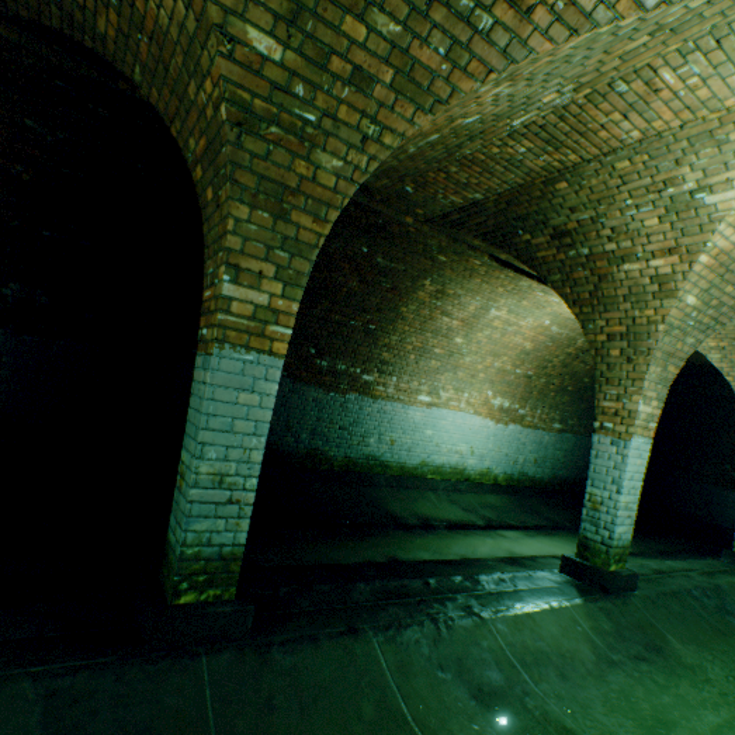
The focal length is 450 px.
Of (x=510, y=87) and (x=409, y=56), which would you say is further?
(x=510, y=87)

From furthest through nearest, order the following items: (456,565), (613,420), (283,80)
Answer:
(456,565) > (613,420) > (283,80)

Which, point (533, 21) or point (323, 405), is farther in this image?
point (323, 405)

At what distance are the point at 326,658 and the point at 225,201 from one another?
3023mm

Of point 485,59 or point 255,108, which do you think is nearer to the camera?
point 255,108

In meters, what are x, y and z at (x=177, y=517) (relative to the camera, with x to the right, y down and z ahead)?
(-1.25, 0.99, 2.84)

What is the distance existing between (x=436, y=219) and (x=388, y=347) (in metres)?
3.47

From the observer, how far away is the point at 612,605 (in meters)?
4.98

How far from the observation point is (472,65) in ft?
9.38

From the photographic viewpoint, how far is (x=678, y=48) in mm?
3242

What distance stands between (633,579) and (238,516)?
5.13 meters

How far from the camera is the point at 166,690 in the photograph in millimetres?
2321

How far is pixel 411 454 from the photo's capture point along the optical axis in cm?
1010

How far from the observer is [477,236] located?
6394 mm

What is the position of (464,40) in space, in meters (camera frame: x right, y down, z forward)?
(0.55, -1.87, 2.75)

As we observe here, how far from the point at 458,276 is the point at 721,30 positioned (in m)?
5.50

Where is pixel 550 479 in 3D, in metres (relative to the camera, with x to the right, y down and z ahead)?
(5.19, 3.26, 12.96)

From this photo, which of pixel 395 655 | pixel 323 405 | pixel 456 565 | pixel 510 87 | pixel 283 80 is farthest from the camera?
pixel 323 405

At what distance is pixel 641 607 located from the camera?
17.1 ft

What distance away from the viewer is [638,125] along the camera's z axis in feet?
13.2

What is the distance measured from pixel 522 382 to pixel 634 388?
250 inches

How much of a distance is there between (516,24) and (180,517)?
3570 millimetres

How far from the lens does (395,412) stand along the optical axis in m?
9.81
